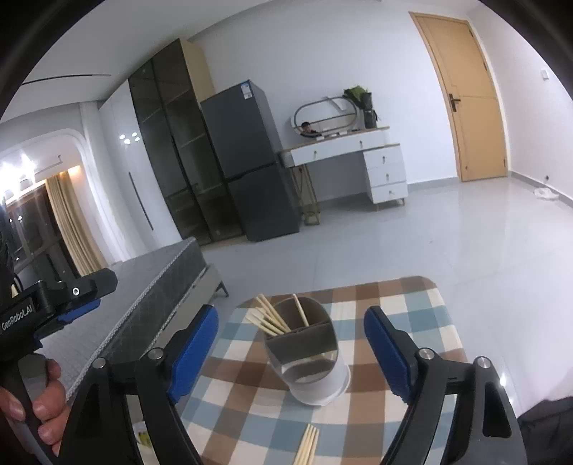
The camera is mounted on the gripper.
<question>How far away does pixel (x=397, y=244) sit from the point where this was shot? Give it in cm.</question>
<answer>134.0 cm.</answer>
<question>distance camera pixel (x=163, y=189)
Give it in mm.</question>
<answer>2029 mm.</answer>
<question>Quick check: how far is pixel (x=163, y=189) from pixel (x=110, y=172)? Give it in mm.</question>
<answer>931 mm.</answer>
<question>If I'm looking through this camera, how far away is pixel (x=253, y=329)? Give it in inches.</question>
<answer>22.1 in.</answer>
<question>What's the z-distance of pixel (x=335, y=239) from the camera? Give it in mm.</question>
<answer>1664 mm.</answer>
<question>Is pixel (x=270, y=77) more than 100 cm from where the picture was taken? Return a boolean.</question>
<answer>True</answer>
